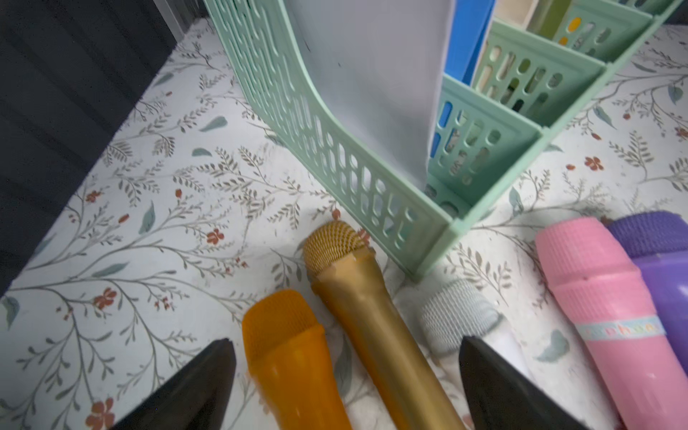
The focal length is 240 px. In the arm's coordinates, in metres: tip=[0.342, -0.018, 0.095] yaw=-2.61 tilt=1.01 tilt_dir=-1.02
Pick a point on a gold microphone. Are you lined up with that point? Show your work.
Gold microphone: pixel (342, 266)
Where the gripper would land, going straight down: (347, 358)
Error right in the picture: about -0.002 m
Error up in the picture: about 0.046 m
Picture right, in the arm's axes = (cos(yaw), sin(yaw)) = (cos(-2.61), sin(-2.61)) = (-0.862, -0.507)
Picture up, in the arm's axes = (-sin(yaw), cos(yaw)) = (0.507, -0.862)
Move = error right * picture right + error up * picture up = -0.002 * (-0.862, -0.507) + 0.046 * (0.507, -0.862) = (0.025, -0.039) m
Target = tip + move = (0.342, -0.018) + (0.025, -0.039) = (0.367, -0.057) m
Length of the move = sqrt(0.025^2 + (-0.039)^2) = 0.046 m
Lined up (within 0.02 m)? 0.046 >= 0.02, so no
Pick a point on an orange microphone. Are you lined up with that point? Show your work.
Orange microphone: pixel (285, 345)
Where the gripper would land, going straight down: (347, 358)
Error right in the picture: about -0.033 m
Error up in the picture: about 0.005 m
Picture right, in the arm's axes = (cos(yaw), sin(yaw)) = (cos(-2.61), sin(-2.61)) = (-0.862, -0.507)
Picture up, in the arm's axes = (-sin(yaw), cos(yaw)) = (0.507, -0.862)
Move = error right * picture right + error up * picture up = -0.033 * (-0.862, -0.507) + 0.005 * (0.507, -0.862) = (0.031, 0.012) m
Target = tip + move = (0.342, -0.018) + (0.031, 0.012) = (0.373, -0.006) m
Length of the move = sqrt(0.031^2 + 0.012^2) = 0.033 m
Lined up (within 0.02 m)? 0.033 >= 0.02, so no
